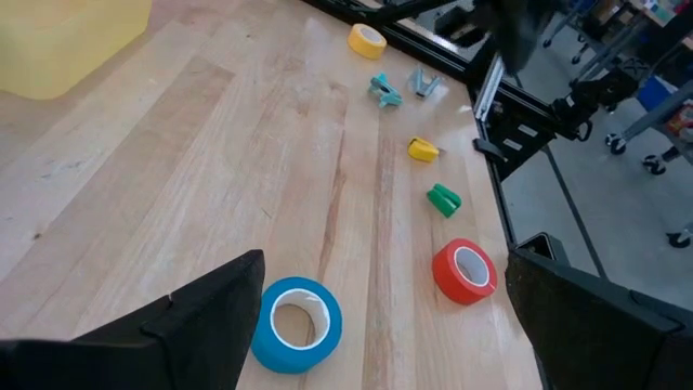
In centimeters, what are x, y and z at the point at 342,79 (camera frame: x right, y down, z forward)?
(-1.0, -17.0, 49.8)

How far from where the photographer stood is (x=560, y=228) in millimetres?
2360

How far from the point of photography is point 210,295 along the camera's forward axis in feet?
0.25

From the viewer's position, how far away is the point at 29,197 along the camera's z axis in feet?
0.76

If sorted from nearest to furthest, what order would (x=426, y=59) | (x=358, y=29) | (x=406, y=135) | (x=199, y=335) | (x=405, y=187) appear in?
(x=199, y=335) → (x=405, y=187) → (x=406, y=135) → (x=358, y=29) → (x=426, y=59)

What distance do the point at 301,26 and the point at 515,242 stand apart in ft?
1.44

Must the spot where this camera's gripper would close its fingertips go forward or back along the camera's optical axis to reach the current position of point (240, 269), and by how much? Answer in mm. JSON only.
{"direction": "back", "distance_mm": 19}

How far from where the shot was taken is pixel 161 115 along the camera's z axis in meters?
0.32

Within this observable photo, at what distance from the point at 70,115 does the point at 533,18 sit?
1.371 ft

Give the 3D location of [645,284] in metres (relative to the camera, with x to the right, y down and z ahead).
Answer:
(2.031, 0.584, 2.376)

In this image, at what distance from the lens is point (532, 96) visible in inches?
29.30

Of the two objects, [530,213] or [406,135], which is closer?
[406,135]

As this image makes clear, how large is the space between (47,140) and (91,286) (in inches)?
5.03

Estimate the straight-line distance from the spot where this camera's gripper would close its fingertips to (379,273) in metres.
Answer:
0.21

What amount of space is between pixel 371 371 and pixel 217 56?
37.2 cm

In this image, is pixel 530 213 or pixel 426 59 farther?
pixel 530 213

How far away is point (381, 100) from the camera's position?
0.49 meters

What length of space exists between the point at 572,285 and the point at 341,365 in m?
0.21

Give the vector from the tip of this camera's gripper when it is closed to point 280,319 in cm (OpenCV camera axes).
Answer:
(-6.0, 6.8, 14.4)

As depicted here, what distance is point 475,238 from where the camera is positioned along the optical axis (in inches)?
16.12

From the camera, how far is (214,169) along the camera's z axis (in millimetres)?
310

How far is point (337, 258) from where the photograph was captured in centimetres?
30.9

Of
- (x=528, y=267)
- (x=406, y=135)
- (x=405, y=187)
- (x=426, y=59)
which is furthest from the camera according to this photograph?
(x=426, y=59)

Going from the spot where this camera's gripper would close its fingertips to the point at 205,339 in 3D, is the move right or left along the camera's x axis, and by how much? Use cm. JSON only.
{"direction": "left", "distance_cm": 4.0}

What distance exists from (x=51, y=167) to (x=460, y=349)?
0.35 m

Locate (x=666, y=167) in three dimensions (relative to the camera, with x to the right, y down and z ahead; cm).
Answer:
(379.4, -38.0, 415.1)

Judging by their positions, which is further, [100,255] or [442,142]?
[442,142]
